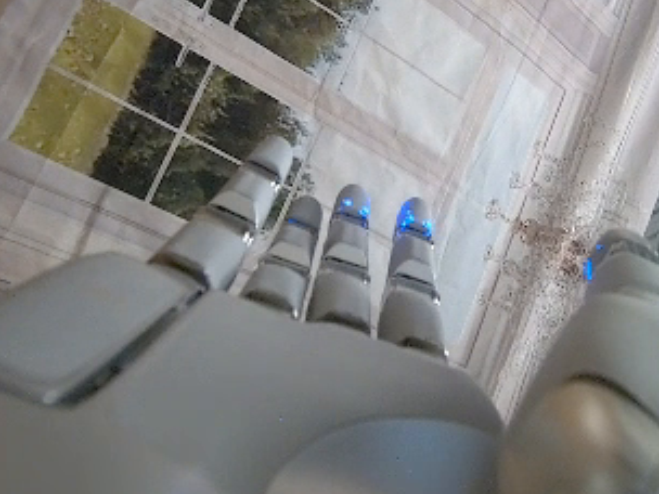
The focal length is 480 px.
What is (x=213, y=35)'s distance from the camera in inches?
20.51

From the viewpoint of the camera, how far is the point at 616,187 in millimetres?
681

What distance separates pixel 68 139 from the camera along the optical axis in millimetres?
496

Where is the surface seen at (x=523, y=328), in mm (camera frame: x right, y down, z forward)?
(272, 104, 647)

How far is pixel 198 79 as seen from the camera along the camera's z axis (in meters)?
0.521

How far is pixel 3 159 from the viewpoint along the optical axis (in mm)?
485

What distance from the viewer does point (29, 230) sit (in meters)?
0.495

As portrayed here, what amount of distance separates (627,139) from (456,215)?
31.7 centimetres

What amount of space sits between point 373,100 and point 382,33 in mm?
77

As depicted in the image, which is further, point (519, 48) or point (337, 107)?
point (519, 48)

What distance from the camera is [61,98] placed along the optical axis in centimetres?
49.2

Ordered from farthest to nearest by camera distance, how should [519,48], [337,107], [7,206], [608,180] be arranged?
[608,180]
[519,48]
[337,107]
[7,206]

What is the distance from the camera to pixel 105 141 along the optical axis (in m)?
0.505

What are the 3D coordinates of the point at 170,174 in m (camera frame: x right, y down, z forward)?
(-0.160, -0.071, 0.522)

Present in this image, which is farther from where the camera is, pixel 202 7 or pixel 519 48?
pixel 519 48

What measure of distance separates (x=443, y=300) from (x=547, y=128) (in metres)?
0.273

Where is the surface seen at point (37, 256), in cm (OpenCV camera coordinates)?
(-26.9, 0.6, 50.0)

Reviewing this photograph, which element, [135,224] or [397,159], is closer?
[135,224]

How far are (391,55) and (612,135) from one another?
361mm

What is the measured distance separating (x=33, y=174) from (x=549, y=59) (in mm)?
626

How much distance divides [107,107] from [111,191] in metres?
0.077

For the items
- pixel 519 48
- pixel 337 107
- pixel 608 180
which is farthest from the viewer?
pixel 608 180

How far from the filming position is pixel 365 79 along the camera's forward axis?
22.19 inches
